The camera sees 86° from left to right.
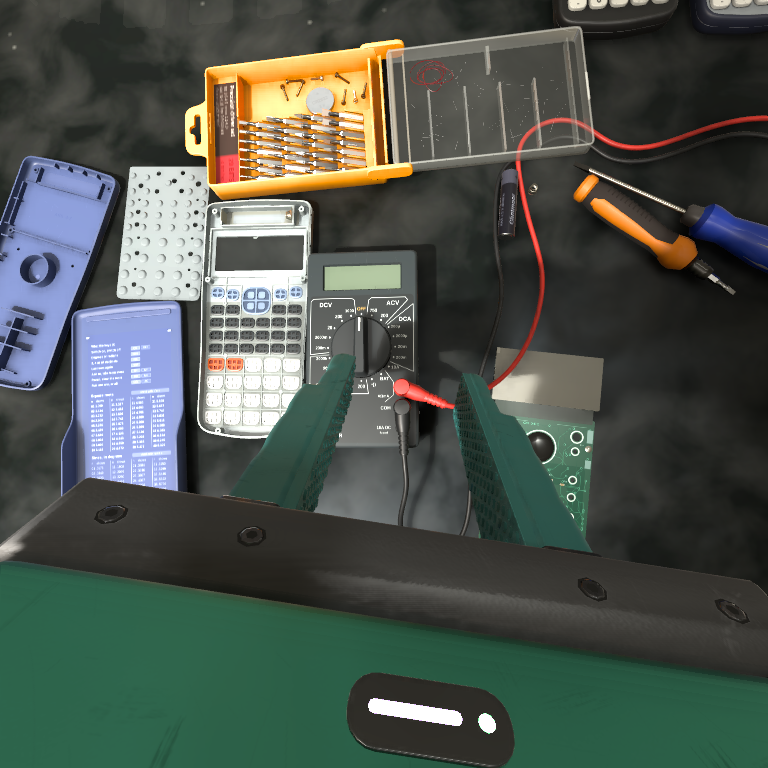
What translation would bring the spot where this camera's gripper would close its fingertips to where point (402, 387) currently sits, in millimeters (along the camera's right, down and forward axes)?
(0, 1, 22)

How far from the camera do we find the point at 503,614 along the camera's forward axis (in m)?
0.063

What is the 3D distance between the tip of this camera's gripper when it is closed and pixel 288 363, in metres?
0.098

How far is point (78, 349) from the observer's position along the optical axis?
0.285 m

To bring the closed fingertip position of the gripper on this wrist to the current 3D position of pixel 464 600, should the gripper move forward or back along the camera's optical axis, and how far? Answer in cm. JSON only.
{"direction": "back", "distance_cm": 14.4}

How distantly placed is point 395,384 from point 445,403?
0.099 ft

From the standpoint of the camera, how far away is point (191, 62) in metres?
0.299

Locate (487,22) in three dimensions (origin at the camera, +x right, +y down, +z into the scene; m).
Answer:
(0.072, -0.250, 0.284)

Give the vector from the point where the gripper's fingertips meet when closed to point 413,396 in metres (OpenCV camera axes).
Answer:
(0.006, 0.006, 0.023)

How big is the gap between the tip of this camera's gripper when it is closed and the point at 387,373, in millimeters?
38

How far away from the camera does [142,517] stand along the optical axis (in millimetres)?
70

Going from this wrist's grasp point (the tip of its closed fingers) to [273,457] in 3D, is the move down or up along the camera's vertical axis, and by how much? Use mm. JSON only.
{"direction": "down", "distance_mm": 19}

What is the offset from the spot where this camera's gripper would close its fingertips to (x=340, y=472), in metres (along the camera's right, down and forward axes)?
(-0.039, 0.056, 0.057)

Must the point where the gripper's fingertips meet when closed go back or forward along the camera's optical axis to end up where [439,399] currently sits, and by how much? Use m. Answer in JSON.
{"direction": "forward", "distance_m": 0.023}

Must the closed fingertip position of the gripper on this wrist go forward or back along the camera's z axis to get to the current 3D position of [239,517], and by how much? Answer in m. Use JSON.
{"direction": "back", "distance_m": 0.135}

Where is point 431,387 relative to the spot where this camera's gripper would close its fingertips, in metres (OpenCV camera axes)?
(0.020, 0.001, 0.057)

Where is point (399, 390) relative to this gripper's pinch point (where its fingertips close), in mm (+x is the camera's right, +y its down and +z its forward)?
(-2, 3, 23)

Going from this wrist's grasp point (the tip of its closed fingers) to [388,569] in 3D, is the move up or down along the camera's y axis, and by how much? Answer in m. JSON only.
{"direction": "down", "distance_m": 0.029}
